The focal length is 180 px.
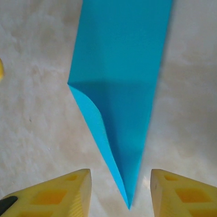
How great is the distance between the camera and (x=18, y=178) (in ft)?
0.886

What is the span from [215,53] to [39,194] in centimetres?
13.5

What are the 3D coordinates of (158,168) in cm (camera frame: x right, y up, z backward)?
(4.1, -4.9, -14.3)

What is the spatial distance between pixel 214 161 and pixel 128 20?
0.449 feet

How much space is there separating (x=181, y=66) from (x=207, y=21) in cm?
3.5

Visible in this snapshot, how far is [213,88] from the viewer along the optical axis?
12.1cm

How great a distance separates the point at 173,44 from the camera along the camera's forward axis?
0.139 m

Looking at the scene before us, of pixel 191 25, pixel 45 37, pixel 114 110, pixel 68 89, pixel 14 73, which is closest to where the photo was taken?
pixel 191 25

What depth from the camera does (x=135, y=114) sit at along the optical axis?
15.5cm

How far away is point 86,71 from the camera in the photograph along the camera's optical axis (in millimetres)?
189

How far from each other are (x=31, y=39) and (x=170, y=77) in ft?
0.703

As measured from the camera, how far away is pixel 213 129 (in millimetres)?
120

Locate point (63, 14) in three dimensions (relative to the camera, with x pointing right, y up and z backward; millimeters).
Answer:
(-55, 115, -222)

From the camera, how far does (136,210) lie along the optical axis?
153mm

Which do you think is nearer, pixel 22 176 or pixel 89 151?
pixel 89 151

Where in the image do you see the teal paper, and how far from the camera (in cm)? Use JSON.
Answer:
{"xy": [120, 59], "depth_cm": 16.6}

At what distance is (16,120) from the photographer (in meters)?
0.278

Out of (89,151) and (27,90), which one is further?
(27,90)
